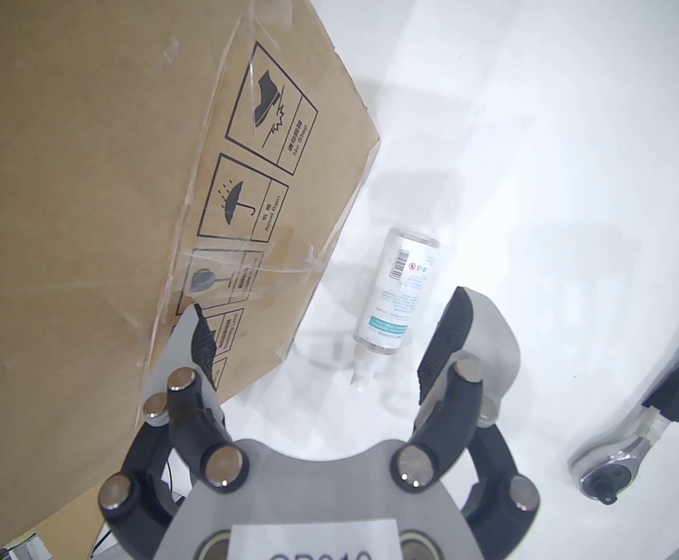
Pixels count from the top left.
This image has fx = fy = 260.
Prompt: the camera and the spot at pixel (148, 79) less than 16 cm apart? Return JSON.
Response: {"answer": true}

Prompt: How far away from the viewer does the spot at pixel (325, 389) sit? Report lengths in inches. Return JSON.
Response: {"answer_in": 10.6}

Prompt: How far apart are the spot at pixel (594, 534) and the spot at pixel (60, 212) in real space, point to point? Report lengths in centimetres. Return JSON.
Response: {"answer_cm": 38.7}

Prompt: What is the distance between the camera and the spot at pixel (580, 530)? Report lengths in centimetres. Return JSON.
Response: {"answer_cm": 18.7}

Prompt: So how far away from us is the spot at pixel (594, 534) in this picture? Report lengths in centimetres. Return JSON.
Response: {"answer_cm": 18.3}

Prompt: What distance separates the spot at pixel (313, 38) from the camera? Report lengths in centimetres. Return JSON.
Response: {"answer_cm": 10.2}

